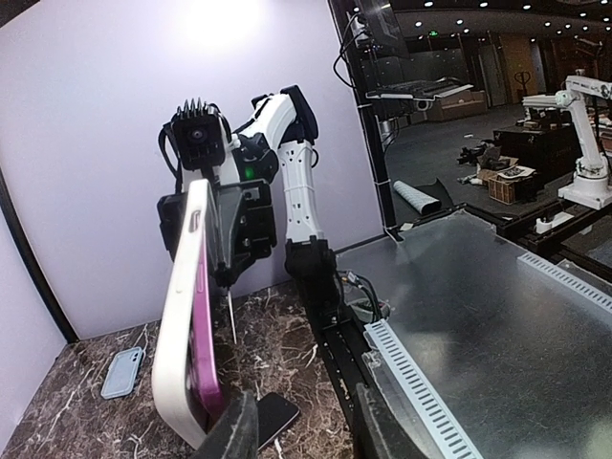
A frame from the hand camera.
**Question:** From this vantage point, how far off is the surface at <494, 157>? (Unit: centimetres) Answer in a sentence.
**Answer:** The z-distance from the camera to the surface at <494, 157> is 315.0 cm.

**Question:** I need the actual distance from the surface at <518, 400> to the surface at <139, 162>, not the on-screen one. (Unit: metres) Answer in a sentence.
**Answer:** In the real scene, the surface at <518, 400> and the surface at <139, 162> are separated by 0.876 m, point to point.

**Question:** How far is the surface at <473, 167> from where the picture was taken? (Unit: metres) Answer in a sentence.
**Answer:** The z-distance from the camera to the surface at <473, 167> is 3.719 m.

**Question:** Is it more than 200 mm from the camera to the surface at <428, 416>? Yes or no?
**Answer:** Yes.

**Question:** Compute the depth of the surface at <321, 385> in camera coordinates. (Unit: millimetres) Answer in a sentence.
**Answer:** The depth of the surface at <321, 385> is 462 mm.

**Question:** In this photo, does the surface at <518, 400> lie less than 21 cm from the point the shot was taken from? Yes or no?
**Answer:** No.

